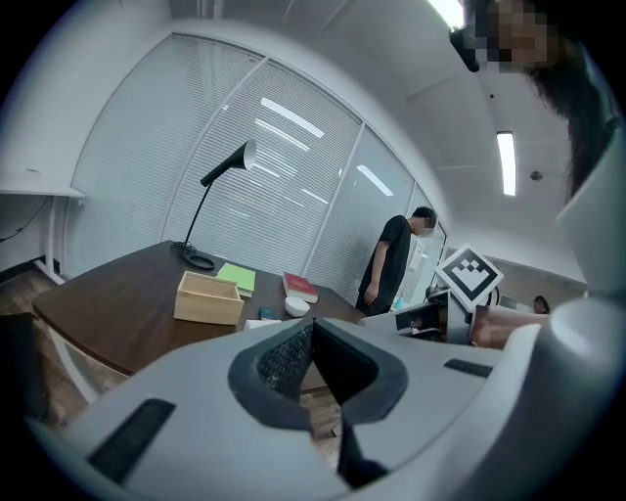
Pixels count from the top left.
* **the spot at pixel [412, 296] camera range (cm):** 227.3
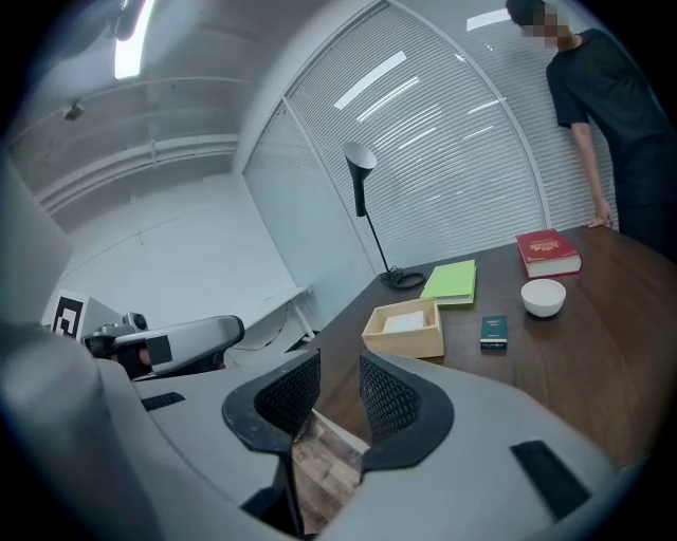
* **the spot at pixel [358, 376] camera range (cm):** 32.3
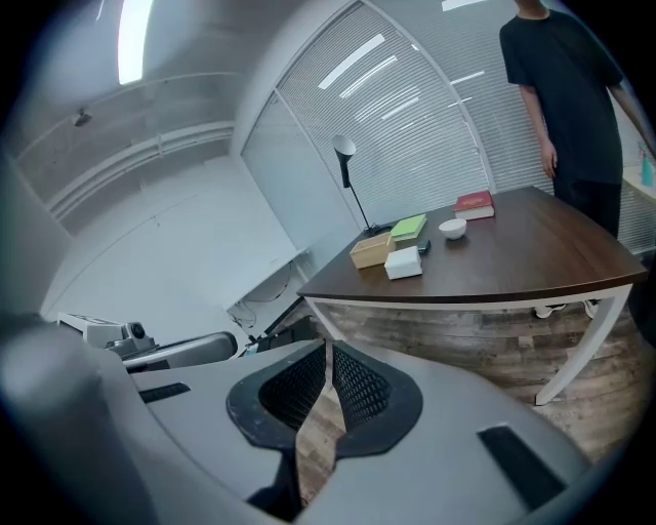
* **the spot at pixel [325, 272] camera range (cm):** 82.2
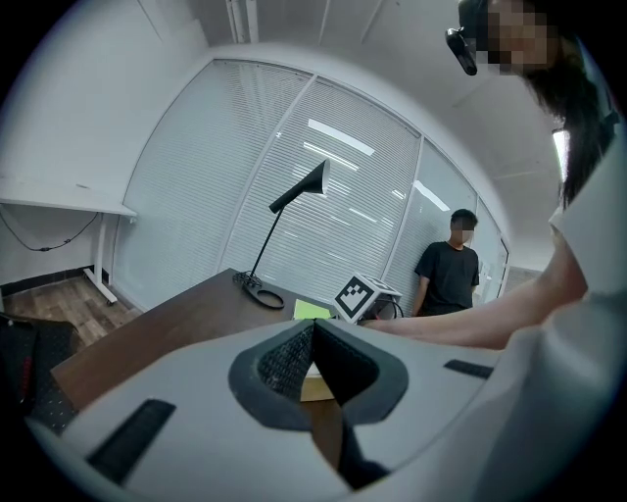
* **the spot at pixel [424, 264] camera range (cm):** 98.7
